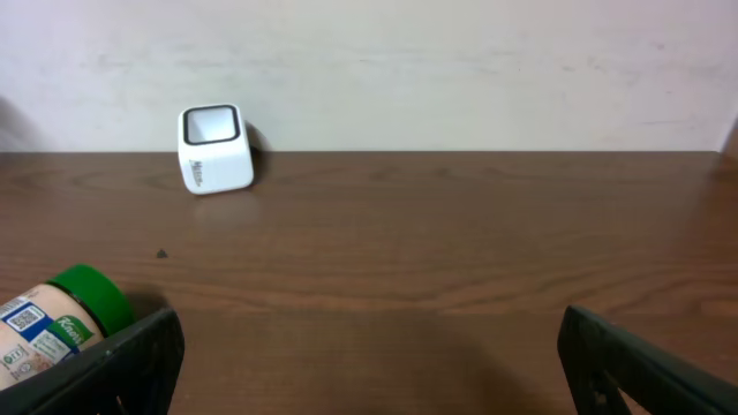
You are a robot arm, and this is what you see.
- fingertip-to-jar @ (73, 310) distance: 24.4 centimeters
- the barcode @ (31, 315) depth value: 22.7 centimeters
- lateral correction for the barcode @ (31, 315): left
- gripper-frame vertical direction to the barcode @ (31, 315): down
